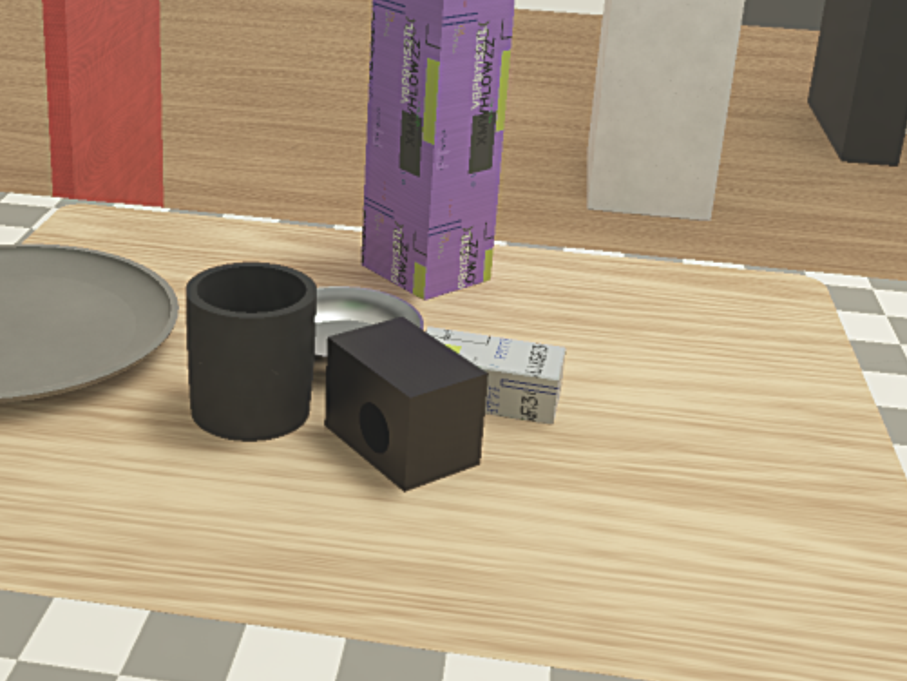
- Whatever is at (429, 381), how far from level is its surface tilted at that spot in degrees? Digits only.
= 2
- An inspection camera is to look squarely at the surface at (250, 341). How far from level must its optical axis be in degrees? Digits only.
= 0
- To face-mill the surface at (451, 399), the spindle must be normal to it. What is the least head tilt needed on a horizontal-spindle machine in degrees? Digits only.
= 0
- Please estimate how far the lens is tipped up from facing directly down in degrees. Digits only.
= 63
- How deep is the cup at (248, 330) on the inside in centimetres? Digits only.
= 6
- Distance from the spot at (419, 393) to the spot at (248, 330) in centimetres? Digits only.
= 8
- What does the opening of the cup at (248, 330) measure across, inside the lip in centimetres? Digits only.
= 5
